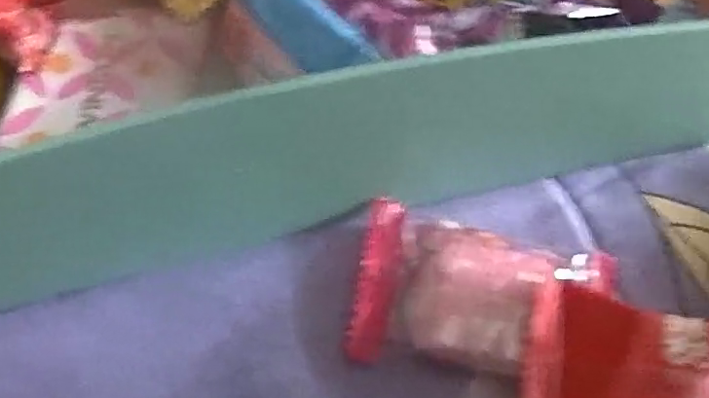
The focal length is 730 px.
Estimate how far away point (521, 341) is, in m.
0.169
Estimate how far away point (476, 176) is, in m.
0.190
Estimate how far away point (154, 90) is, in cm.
18.8
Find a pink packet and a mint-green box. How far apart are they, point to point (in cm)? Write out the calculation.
Pink packet: at (445, 287), depth ≈ 17.4 cm
Mint-green box: at (234, 168), depth ≈ 15.3 cm
Difference in the image plane ≈ 5.3 cm
Depth difference = 17.4 - 15.3 = 2.1 cm
Straight-line distance = √(difference in the image plane² + depth difference²) = √(5.3² + 2.1²) = 5.7 cm
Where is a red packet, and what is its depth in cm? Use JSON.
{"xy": [623, 388], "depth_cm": 15.9}
